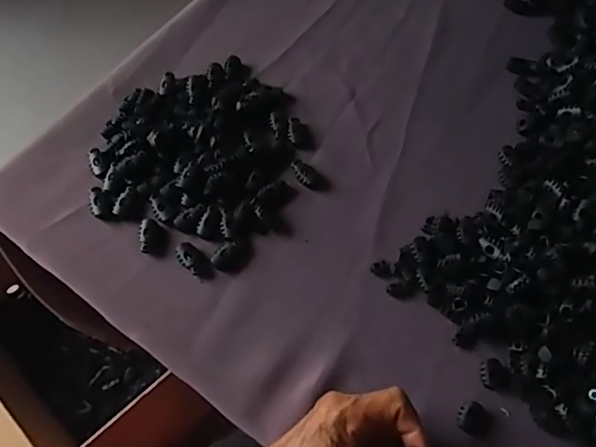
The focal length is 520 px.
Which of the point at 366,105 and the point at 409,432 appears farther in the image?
the point at 366,105

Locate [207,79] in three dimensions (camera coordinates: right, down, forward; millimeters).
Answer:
(-86, -137, 500)

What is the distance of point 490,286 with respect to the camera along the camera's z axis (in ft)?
1.328

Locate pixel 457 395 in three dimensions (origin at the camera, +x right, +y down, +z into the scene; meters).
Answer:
(0.119, 0.129, 0.388)

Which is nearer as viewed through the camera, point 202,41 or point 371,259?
point 371,259

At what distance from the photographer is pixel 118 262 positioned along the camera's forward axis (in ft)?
1.416

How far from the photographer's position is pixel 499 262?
411 millimetres

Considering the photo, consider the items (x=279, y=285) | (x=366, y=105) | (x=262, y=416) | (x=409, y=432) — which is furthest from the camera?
(x=366, y=105)

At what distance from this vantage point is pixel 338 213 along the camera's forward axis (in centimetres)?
45.2

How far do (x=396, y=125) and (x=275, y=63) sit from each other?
137 mm

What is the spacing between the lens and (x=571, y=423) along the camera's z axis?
37.5cm

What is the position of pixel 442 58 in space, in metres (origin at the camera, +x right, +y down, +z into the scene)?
(0.146, -0.167, 0.523)

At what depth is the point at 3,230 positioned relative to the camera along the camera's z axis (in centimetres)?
44.2

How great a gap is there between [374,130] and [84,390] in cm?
67.9

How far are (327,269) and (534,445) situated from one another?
0.201 meters

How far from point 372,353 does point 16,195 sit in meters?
0.327

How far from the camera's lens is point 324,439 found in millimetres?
319

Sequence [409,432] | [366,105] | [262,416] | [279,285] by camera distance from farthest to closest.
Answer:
[366,105] > [279,285] > [262,416] > [409,432]

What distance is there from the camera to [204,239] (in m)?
0.438

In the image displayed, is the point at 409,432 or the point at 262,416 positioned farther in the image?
the point at 262,416

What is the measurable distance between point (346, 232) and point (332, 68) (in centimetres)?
17.6

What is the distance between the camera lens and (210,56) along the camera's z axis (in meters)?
0.513

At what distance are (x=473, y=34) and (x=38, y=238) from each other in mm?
460
